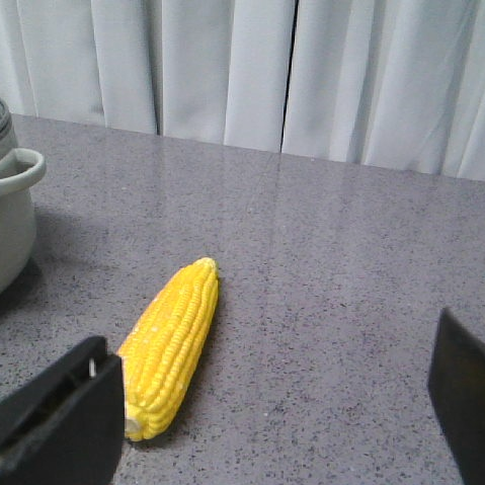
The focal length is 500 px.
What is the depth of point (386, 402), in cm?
35.6
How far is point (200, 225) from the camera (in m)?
0.556
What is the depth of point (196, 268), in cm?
41.4
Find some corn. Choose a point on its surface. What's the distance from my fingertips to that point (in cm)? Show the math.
Where the fingertips would meet: pixel (276, 368), depth ~ 11.7 cm
Corn: pixel (171, 345), depth ~ 32.5 cm
Forward = object depth - fingertip depth = 32.5 - 11.7 = 20.8 cm
Right of the fingertips ~ -6.3 cm
Down from the fingertips ~ 4.3 cm
Total distance = sqrt(forward**2 + right**2 + down**2) = sqrt(20.8**2 + (-6.3)**2 + 4.3**2) = 22.2 cm
